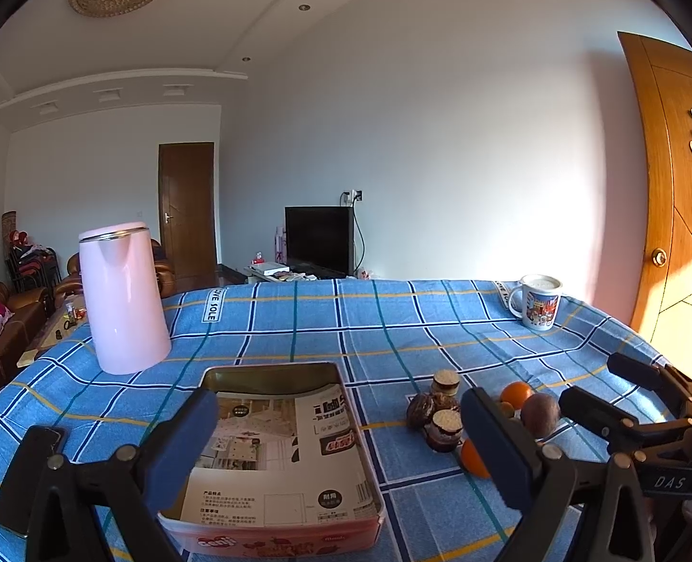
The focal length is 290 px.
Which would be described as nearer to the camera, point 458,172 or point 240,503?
point 240,503

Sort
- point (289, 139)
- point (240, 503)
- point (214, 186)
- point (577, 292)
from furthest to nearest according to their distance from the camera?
point (214, 186), point (289, 139), point (577, 292), point (240, 503)

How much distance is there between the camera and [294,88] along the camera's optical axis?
2251mm

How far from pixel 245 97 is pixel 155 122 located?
1.448 m

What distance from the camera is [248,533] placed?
0.116 meters

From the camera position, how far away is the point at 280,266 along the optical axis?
2385 mm

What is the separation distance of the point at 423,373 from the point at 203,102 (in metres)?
4.777

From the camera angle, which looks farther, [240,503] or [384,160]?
[384,160]

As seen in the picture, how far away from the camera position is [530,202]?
1089 millimetres

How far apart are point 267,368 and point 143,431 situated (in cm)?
16.3

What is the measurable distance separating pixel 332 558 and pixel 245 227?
3.608m

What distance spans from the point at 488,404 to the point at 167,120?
4.767m

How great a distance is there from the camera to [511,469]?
62mm

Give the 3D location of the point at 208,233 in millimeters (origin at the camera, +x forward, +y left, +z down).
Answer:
(4141, 2113, -774)

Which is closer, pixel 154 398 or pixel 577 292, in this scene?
pixel 154 398

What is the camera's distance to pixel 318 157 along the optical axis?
7.057 ft

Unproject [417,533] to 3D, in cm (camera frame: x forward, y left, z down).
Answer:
(14.8, -5.5, 18.1)

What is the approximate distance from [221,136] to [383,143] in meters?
3.315

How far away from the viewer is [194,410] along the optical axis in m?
0.082

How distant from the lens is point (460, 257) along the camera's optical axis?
1.418m

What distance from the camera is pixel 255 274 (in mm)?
2358

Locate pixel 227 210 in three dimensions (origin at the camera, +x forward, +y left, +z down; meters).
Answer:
(3.854, 1.672, -1.035)

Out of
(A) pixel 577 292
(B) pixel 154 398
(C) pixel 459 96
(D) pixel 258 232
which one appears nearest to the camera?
(B) pixel 154 398
